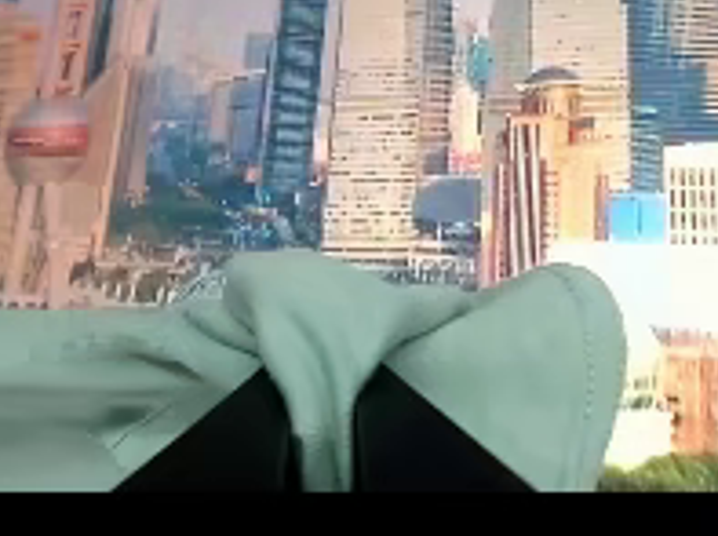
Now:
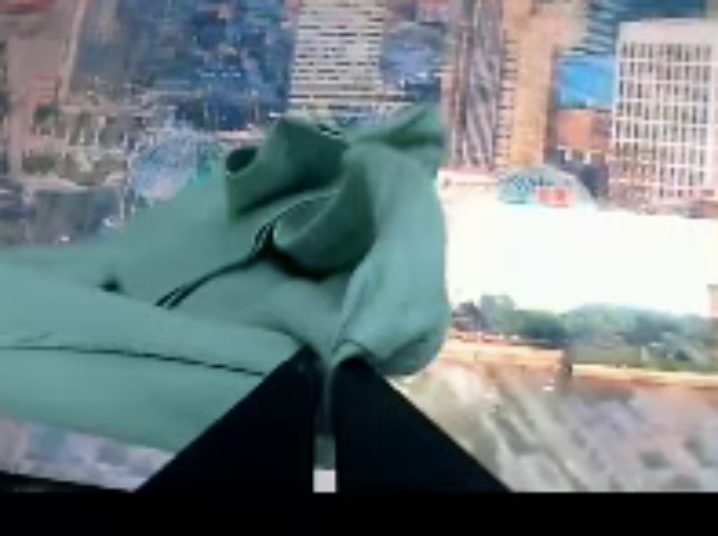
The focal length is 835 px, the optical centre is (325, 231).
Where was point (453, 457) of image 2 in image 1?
on the gripper
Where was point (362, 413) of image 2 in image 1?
on the gripper
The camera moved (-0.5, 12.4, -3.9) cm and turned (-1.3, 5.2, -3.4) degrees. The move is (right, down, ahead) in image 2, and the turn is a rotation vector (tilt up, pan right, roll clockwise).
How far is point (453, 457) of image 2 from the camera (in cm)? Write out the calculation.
Match in image 1: it moves with the camera, so can't triangulate
Depth: about 13.6 cm
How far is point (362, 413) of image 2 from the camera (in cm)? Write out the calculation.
Match in image 1: it moves with the camera, so can't triangulate
Depth: about 15.4 cm
